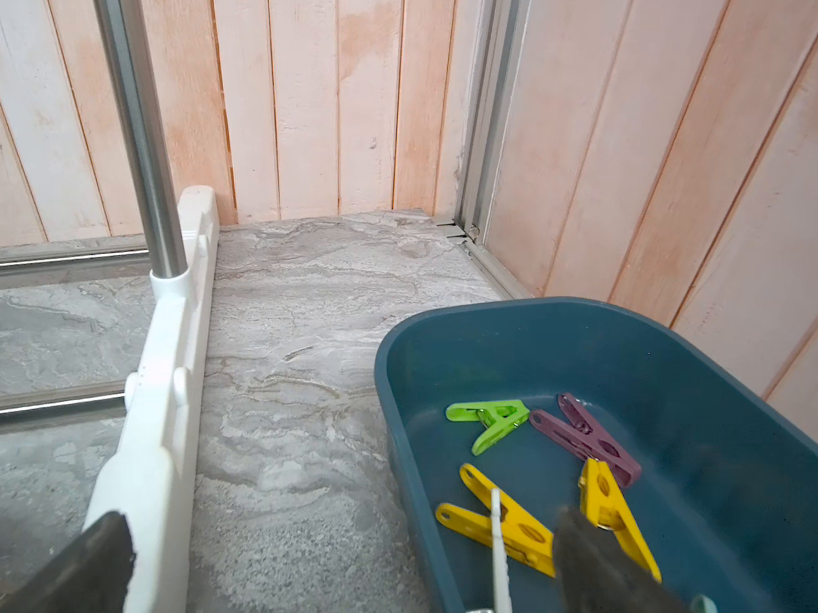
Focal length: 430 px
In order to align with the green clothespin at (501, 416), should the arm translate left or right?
Easy: right.
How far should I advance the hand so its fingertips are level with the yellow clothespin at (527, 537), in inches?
That'd be 2.6 in.
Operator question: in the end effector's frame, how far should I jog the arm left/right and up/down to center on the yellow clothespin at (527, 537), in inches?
Go 3.2 in to the right and 3.7 in down.
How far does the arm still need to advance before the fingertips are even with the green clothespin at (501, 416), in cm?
Approximately 13.4 cm.
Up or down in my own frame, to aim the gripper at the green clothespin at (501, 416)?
In the gripper frame, the vertical direction toward the green clothespin at (501, 416) is down.
